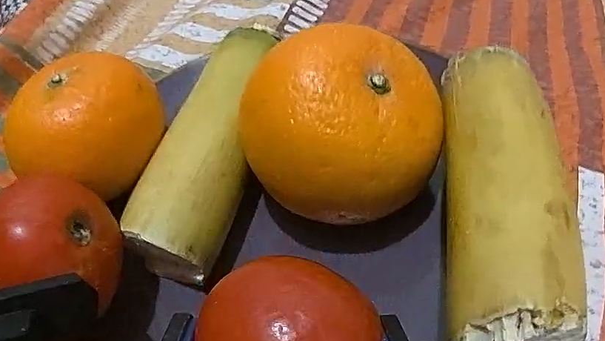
Prompt: For the log: distance between the tomato at column 287, row 339 and the small orange at column 341, row 112?
Response: 2.5 in

Prompt: Tell me the width of the small orange at column 341, row 112 in the real world.
Response: 2.5 in

Prompt: Depth check: which is nearer the camera, the tomato at column 287, row 339 or the small orange at column 341, row 112?
Response: the tomato

